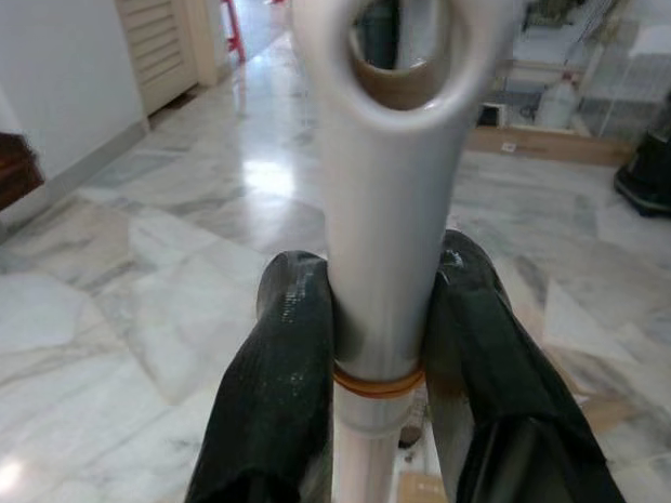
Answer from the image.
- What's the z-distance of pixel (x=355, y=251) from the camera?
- around 7.2 cm
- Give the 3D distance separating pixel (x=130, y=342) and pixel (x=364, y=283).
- around 112.2 cm
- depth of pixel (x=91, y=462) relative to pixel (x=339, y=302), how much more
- around 76.4 cm
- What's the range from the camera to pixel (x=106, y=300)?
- around 116.8 cm
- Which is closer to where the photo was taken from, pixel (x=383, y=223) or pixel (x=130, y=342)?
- pixel (x=383, y=223)
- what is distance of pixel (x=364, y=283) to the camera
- around 7.6 cm
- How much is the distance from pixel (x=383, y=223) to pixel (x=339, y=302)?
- around 2.1 cm
